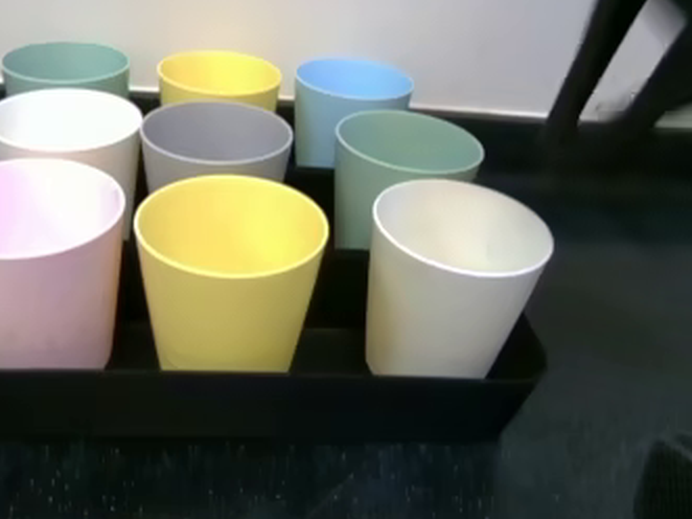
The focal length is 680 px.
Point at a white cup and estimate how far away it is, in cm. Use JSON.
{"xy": [458, 275], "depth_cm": 24.7}
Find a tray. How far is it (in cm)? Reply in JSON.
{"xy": [214, 396], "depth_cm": 26.6}
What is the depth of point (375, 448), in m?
0.29
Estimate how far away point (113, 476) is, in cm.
26.6
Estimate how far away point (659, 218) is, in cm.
49.6
